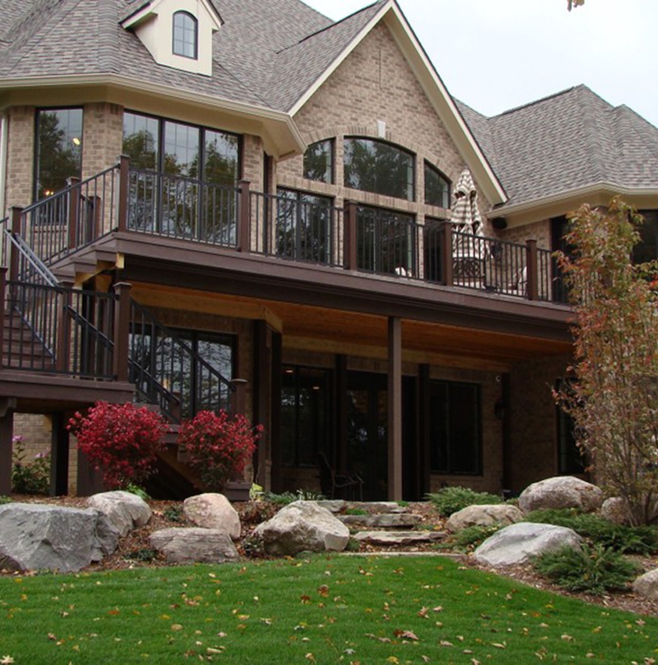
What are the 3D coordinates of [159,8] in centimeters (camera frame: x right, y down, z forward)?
(-256, -489, 1731)

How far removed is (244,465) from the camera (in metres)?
13.5

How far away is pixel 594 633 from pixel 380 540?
11.2 ft

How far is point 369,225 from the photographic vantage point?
57.1 ft

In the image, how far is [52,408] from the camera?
13.9 meters

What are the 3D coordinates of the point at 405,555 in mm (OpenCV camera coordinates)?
(723, 2120, 10906)

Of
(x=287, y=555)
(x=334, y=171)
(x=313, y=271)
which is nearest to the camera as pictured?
(x=287, y=555)

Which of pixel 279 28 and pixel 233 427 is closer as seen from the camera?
pixel 233 427

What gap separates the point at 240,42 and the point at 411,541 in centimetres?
1248

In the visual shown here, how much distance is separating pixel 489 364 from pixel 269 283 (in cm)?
735

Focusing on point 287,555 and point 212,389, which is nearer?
point 287,555

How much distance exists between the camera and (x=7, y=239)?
618 inches

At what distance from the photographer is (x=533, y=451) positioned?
71.2 feet

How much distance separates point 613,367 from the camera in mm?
12227

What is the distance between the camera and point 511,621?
8.80 meters

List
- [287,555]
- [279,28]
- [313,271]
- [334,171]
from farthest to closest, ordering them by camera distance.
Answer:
[279,28], [334,171], [313,271], [287,555]

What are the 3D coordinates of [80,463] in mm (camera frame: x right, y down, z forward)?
(-2816, 1486, 12992)

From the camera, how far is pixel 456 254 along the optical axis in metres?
18.0

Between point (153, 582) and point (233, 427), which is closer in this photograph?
point (153, 582)

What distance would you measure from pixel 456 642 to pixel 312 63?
1379 centimetres

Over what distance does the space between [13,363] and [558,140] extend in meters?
13.1

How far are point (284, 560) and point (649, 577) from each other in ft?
10.7

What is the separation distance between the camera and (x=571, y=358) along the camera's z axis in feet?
67.9
